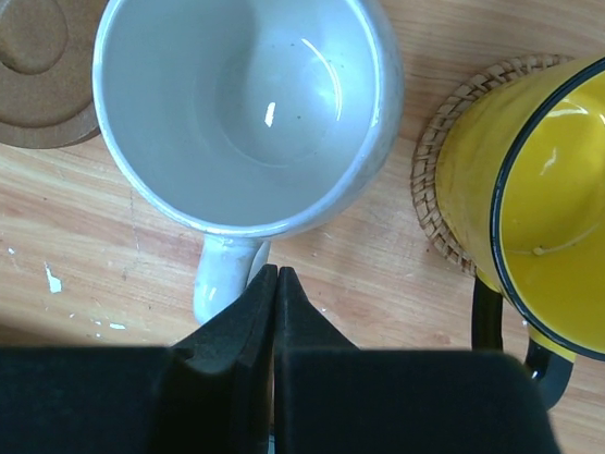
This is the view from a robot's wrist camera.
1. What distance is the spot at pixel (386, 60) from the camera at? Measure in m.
It's about 0.104 m away.
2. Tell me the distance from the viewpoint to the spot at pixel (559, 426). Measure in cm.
I'd estimate 22.7 cm.
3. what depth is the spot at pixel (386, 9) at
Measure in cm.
I'd estimate 18.5 cm.
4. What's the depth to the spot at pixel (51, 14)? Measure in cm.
It's roughly 18.8 cm from the lens.
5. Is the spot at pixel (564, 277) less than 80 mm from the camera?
no
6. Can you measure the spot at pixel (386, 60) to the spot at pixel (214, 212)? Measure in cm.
It's about 6.3 cm.
